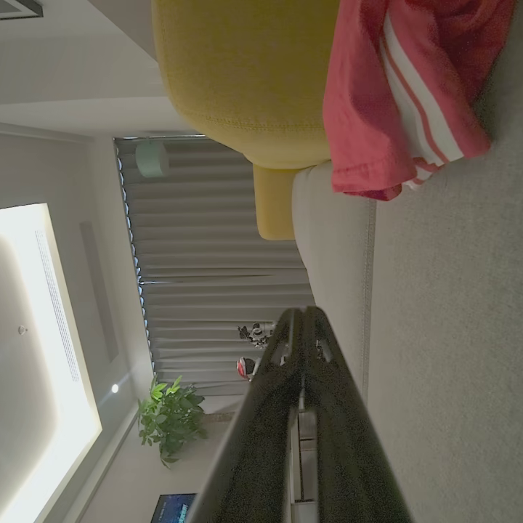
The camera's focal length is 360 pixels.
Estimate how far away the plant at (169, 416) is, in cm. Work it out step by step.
Actual size ≈ 62.8 cm
Opposite edges: (150, 393), (189, 441)
Apparent size = √((189 - 150)² + (441 - 393)²) = 62 px
Depth = focal length · actual size / apparent size = 360 · 62.8 / 62 = 364.6 cm
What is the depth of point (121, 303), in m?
3.981
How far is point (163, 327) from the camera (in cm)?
419.3
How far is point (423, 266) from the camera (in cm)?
26.8
